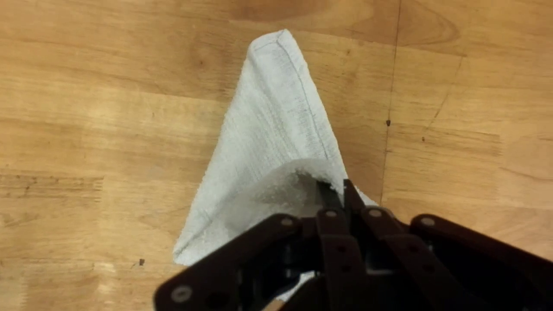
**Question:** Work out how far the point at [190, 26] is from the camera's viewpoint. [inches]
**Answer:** 11.3

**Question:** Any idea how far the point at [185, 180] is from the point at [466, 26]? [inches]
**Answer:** 12.9

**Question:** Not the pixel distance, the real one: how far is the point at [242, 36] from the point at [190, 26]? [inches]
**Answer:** 1.8

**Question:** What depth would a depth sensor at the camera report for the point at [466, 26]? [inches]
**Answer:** 13.2

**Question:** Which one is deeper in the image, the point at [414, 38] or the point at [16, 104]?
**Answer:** point at [414, 38]

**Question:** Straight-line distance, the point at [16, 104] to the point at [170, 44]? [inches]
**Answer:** 5.3

